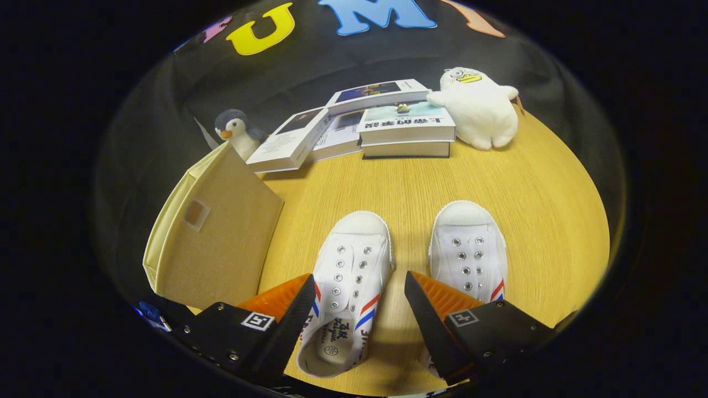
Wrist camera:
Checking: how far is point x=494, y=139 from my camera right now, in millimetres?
approximately 248 millimetres
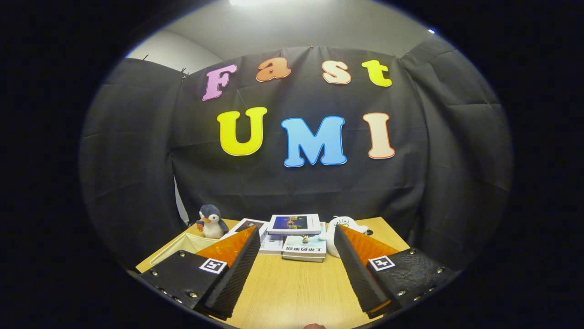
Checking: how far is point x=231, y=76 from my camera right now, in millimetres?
approximately 794 millimetres
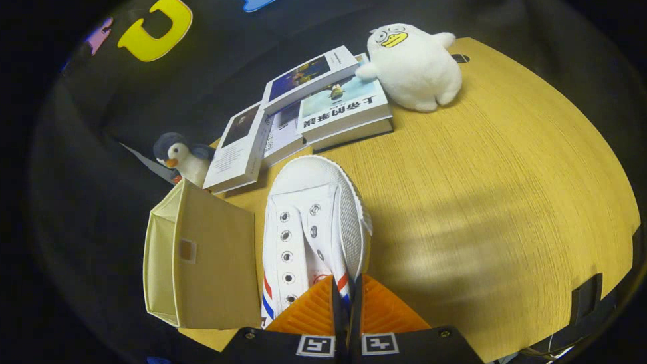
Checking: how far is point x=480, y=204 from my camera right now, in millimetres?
approximately 237 millimetres
